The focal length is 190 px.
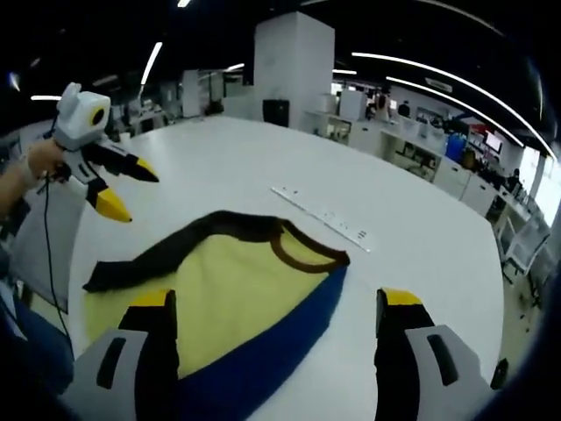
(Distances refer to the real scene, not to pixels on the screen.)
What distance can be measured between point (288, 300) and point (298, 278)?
0.136 feet

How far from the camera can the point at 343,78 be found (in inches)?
201.05

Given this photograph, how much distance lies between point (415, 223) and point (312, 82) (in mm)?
2937

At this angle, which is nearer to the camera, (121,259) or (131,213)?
(121,259)

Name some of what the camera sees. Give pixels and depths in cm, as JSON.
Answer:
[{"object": "table", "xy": [421, 237], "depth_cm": 34.3}, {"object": "strip", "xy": [320, 217], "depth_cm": 39.7}, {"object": "garment", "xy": [228, 289], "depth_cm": 24.6}]

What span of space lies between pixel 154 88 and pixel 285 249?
7236 millimetres

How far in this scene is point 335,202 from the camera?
1.469 feet

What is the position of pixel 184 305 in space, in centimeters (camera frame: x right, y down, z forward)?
(-12.6, 13.0, 21.0)

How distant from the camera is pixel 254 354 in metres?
0.159

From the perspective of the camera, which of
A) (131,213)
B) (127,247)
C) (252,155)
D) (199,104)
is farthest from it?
(199,104)

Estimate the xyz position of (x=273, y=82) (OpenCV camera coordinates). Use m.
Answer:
(-0.057, -2.105, 2.535)

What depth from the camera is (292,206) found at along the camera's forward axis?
16.80 inches

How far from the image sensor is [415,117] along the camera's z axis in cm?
453.8

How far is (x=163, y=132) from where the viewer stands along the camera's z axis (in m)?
1.290

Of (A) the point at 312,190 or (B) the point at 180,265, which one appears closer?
(B) the point at 180,265

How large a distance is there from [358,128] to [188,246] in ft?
7.475

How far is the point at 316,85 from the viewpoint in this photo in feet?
8.253

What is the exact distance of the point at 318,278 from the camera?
267 millimetres
